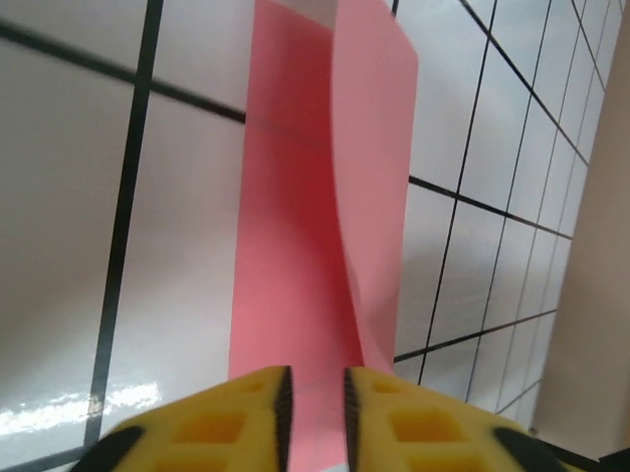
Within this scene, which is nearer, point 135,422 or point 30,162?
point 135,422

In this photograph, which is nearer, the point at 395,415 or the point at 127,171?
the point at 395,415

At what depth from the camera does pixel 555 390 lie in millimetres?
599

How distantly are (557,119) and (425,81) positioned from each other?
261 mm

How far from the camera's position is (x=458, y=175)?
9.67 inches

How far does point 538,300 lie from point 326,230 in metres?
0.395

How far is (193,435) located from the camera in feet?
0.219

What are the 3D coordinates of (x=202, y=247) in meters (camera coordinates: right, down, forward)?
(-0.035, 0.004, 0.123)

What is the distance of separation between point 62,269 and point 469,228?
245 mm

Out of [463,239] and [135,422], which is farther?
[463,239]

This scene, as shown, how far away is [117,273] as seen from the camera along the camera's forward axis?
10.5 centimetres

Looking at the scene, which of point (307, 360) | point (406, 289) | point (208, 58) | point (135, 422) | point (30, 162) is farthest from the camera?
point (406, 289)

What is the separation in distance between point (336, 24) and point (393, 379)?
127mm

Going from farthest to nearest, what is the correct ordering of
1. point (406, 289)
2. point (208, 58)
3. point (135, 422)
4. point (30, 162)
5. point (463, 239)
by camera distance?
1. point (463, 239)
2. point (406, 289)
3. point (208, 58)
4. point (30, 162)
5. point (135, 422)

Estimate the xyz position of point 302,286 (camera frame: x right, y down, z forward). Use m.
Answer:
(-0.005, 0.020, 0.160)

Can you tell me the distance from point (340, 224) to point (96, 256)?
3.83 inches

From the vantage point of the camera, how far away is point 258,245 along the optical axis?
0.456ft

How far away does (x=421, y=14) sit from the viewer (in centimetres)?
18.7

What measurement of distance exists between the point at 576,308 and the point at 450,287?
443mm

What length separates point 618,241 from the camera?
0.561 m

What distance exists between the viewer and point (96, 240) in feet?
0.328

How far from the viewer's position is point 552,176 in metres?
0.410

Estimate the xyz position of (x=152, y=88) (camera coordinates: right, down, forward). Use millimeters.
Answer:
(-43, -39, 104)
